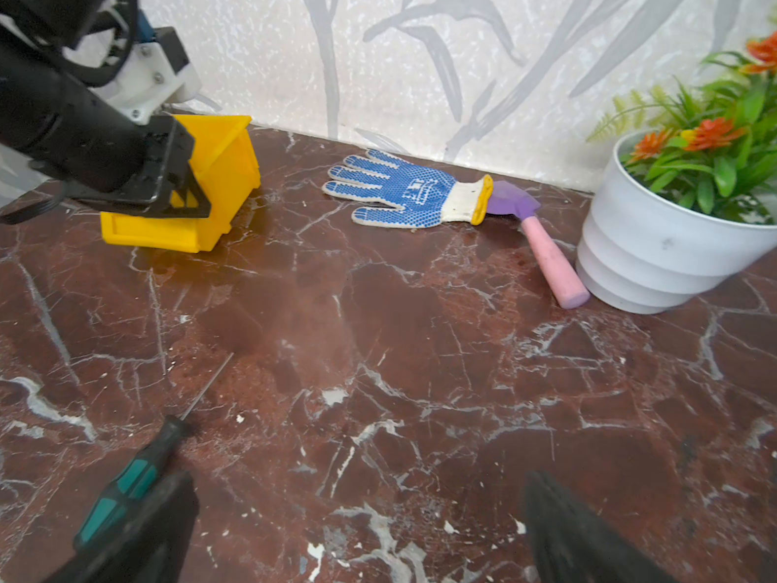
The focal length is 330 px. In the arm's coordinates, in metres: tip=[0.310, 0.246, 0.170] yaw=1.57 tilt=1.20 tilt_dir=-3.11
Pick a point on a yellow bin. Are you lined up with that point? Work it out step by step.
Yellow bin: at (223, 162)
Going straight down, the gripper lands at: (373, 559)
Error right in the picture ≈ -0.170 m
Error up in the picture ≈ 0.347 m
Picture right, in the arm's axes = (cos(yaw), sin(yaw)) = (cos(1.57), sin(1.57)) = (0.001, 1.000)
Picture up, in the arm's axes = (-sin(yaw), cos(yaw)) = (-1.000, 0.001)
Move = error right * picture right + error up * picture up = -0.170 * (0.001, 1.000) + 0.347 * (-1.000, 0.001) = (-0.347, -0.170) m
New position = tip + move = (0.310, 0.246) + (-0.347, -0.170) = (-0.037, 0.076) m
Length of the move = sqrt((-0.347)^2 + (-0.170)^2) = 0.386 m
Lined up (within 0.02 m)? 0.386 >= 0.02, so no
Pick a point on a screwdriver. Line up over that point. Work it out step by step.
Screwdriver: at (128, 486)
Going straight down, the gripper lands at: (373, 559)
Error right in the picture ≈ -0.164 m
Error up in the picture ≈ 0.033 m
Picture right, in the arm's axes = (cos(yaw), sin(yaw)) = (cos(1.57), sin(1.57)) = (0.001, 1.000)
Picture up, in the arm's axes = (-sin(yaw), cos(yaw)) = (-1.000, 0.001)
Move = error right * picture right + error up * picture up = -0.164 * (0.001, 1.000) + 0.033 * (-1.000, 0.001) = (-0.033, -0.164) m
New position = tip + move = (0.310, 0.246) + (-0.033, -0.164) = (0.277, 0.082) m
Length of the move = sqrt((-0.033)^2 + (-0.164)^2) = 0.167 m
Lined up to begin with (within 0.02 m)? 0.167 >= 0.02, so no
